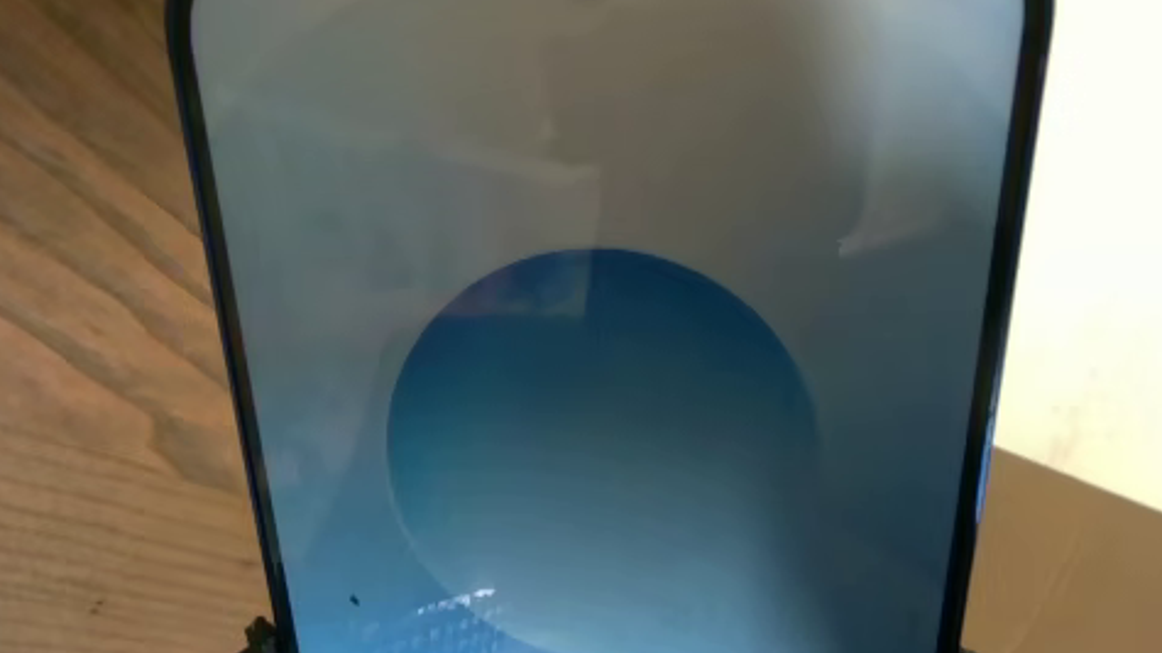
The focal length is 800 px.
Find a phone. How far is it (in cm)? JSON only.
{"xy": [610, 206], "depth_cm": 7.0}
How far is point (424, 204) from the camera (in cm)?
7.1
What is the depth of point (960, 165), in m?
0.068
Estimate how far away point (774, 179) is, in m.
0.068
